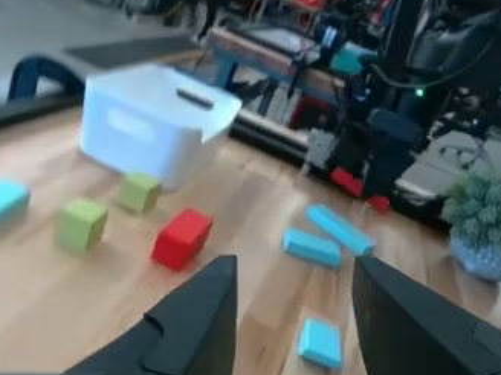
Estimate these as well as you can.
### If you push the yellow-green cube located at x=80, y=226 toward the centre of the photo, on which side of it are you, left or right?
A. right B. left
B

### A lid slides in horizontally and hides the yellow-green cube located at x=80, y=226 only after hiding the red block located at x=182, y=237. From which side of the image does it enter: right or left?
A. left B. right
B

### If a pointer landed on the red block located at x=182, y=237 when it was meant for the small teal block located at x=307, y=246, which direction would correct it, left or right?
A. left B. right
B

